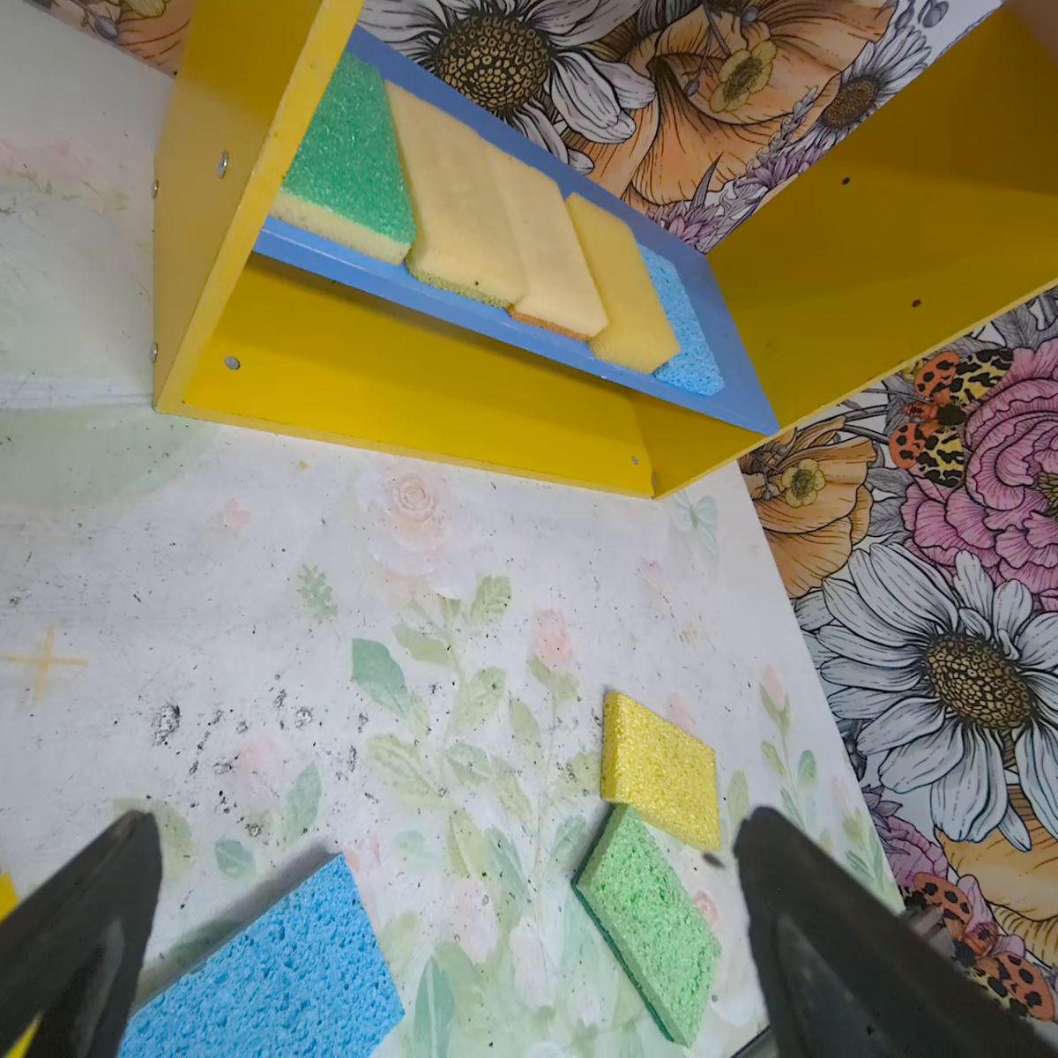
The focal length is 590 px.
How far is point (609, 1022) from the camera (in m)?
0.37
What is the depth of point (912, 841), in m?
0.70
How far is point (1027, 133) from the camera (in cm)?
42.4
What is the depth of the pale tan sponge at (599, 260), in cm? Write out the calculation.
True span ≈ 12.3 cm
Endpoints: (573, 196), (646, 373)
Apparent span = √((646 − 573)² + (373 − 196)²) = 191 px
Distance from the camera = focal length × true span ÷ apparent span = 590 × 12.3 ÷ 191 = 38.0 cm
